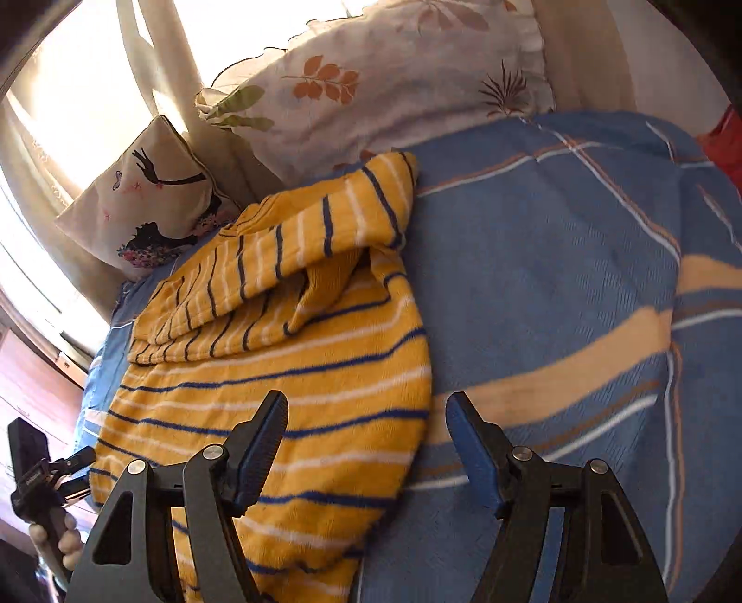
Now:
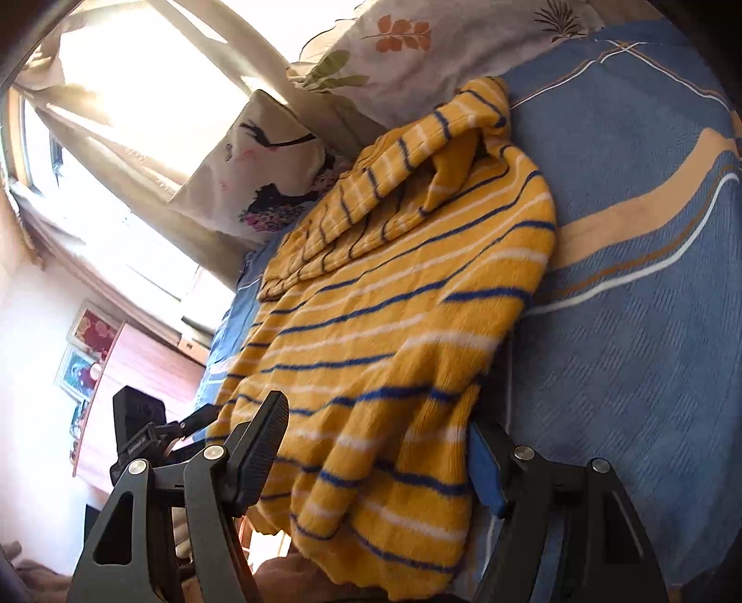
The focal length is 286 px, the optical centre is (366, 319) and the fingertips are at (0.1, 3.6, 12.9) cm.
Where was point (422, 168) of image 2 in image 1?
[294, 275]
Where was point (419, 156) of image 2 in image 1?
[292, 266]
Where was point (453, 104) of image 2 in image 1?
[347, 195]
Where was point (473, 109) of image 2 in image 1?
[366, 218]
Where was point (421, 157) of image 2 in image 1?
[294, 267]
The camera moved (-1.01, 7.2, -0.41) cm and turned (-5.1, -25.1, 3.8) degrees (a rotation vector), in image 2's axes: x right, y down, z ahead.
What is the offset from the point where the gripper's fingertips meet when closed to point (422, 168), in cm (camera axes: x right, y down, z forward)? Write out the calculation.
Match in image 1: (294, 275)
Lens distortion: too large to triangulate
Estimated depth: about 21.5 cm
Right of the camera: about 4.8 cm
Down from the camera: about -12.8 cm
Offset = (right, down, depth) - fingertips = (4.8, -12.8, 21.5) - (0.1, 3.6, 12.9) = (4.7, -16.4, 8.6) cm
If I closed now, would that point be between the fingertips? no
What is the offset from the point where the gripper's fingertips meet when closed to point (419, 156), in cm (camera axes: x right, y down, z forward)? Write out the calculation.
Match in image 1: (292, 266)
Lens distortion: too large to triangulate
Estimated depth: about 18.8 cm
Right of the camera: about 4.0 cm
Down from the camera: about -12.4 cm
Offset = (right, down, depth) - fingertips = (4.0, -12.4, 18.8) - (0.1, 3.6, 12.9) = (3.9, -16.0, 5.9) cm
If I closed now, would that point be between the fingertips? no
